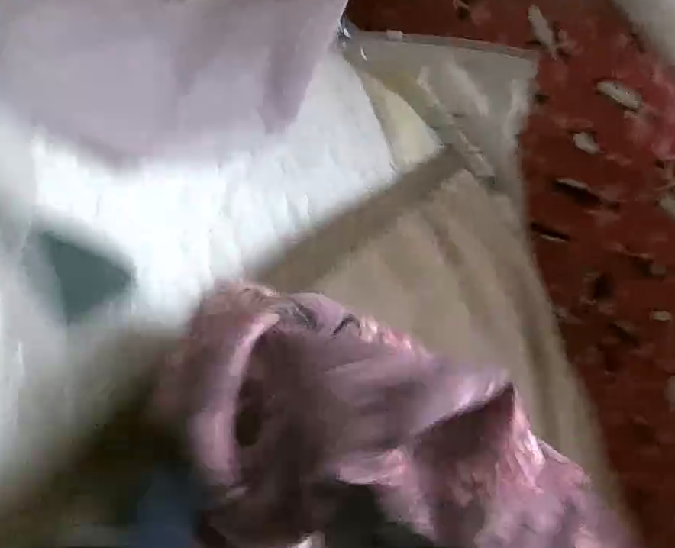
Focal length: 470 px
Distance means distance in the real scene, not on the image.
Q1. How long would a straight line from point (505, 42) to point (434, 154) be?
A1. 0.124 meters

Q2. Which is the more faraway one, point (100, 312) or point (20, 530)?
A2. Point (100, 312)

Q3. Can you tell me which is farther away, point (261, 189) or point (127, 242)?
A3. Point (261, 189)

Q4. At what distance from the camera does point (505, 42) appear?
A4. 0.313 meters

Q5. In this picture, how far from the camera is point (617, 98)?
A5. 0.291 meters

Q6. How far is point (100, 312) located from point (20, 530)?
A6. 0.064 meters

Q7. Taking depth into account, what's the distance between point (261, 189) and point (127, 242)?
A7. 0.068 meters

